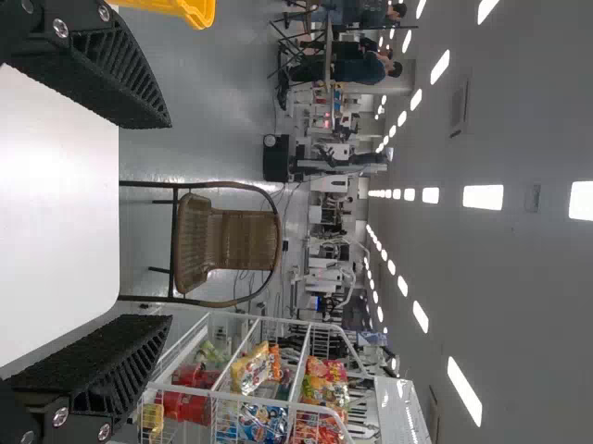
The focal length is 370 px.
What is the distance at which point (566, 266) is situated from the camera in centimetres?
271.8

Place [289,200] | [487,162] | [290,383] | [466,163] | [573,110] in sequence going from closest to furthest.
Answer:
[290,383]
[573,110]
[487,162]
[466,163]
[289,200]

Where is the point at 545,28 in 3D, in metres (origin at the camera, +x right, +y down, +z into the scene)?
(2.165, -1.705, 3.203)

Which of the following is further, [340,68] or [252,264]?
[340,68]

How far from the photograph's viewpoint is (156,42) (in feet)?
6.57

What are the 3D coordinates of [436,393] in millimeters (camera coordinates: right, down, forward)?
(2154, 2762, 5732)

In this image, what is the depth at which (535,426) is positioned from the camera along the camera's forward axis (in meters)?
3.03

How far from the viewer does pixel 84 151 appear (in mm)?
533

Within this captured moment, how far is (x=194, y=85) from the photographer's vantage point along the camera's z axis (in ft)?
8.18

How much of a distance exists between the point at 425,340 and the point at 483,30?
4.97 meters

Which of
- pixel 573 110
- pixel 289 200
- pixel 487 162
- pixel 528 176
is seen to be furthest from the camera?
pixel 289 200

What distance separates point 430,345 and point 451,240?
2017mm

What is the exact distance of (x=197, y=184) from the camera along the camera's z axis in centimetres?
154.3

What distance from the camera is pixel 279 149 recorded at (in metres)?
4.51

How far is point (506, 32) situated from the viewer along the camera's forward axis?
3978 mm

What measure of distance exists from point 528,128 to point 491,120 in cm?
89.7

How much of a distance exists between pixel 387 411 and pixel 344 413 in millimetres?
220

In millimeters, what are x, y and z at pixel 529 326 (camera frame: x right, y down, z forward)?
(2018, 942, 3191)

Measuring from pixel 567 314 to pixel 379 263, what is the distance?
22.066 ft

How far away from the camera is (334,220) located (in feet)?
28.50

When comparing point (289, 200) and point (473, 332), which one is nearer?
point (473, 332)

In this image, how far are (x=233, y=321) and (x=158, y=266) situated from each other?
172.0cm

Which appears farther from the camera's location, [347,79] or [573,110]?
[347,79]
